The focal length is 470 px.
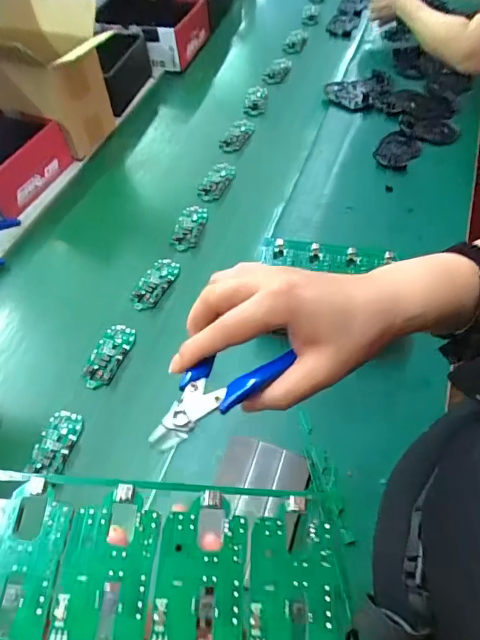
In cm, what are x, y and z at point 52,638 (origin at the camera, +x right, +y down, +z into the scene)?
(-9.0, 15.3, 22.5)

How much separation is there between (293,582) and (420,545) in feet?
0.402

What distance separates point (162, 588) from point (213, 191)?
0.663 m

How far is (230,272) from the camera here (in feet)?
0.995

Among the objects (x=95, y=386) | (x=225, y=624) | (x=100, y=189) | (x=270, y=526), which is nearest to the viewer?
(x=225, y=624)

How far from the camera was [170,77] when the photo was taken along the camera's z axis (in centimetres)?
97.3

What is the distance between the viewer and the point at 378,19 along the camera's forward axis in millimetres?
959

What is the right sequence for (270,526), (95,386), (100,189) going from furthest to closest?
1. (100,189)
2. (95,386)
3. (270,526)

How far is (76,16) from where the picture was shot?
750 mm

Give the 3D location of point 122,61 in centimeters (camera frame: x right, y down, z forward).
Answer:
(-22.3, -48.9, 88.5)

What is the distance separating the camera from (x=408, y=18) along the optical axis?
969 mm

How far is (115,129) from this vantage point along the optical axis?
0.871m

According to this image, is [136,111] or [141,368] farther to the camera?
[136,111]

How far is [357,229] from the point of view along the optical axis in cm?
85.6

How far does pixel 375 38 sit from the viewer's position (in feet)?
3.388

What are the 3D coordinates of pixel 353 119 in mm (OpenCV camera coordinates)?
(219, -388, 903)

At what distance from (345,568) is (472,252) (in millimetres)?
342

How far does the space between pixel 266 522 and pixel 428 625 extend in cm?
14.6

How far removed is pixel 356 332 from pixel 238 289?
7.5 centimetres

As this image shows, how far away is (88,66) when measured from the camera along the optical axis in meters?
0.735

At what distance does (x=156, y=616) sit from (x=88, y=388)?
1.363 feet

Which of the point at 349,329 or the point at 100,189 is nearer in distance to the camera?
the point at 349,329

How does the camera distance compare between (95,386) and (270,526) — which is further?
(95,386)
